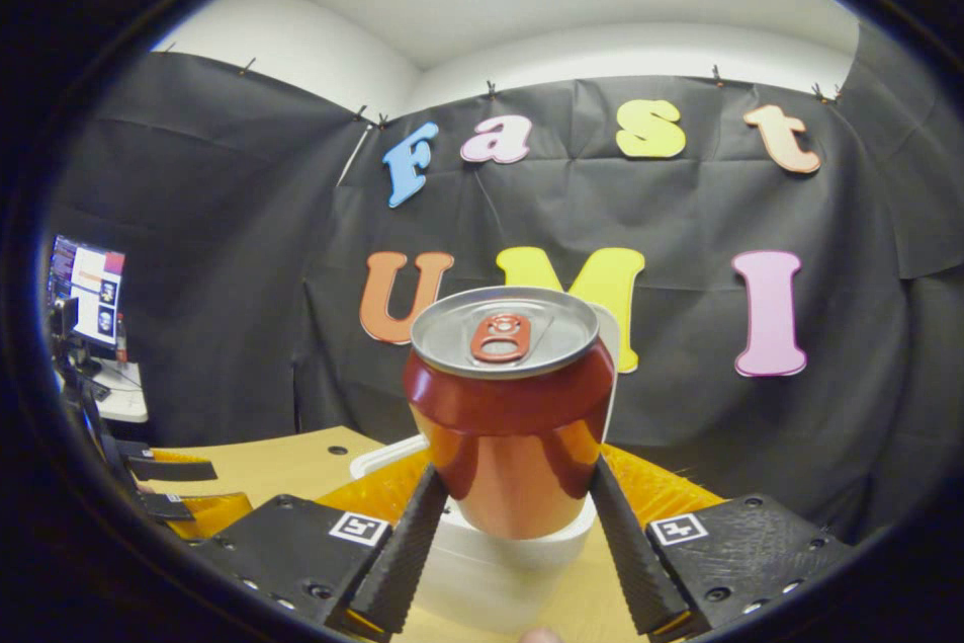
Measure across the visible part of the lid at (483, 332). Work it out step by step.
True span ≈ 5.5 cm
Edges: (411, 332), (598, 332)
Apparent span = 598 - 411 = 187 px
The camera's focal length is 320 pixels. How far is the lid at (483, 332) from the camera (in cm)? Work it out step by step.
Distance from the camera = focal length × true span / apparent span = 320 × 5.5 / 187 = 9.4 cm
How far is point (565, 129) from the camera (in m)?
0.82
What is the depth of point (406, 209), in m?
0.96
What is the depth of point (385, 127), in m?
1.11
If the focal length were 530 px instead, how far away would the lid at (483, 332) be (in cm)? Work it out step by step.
Distance from the camera = focal length × true span / apparent span = 530 × 5.5 / 187 = 15.6 cm
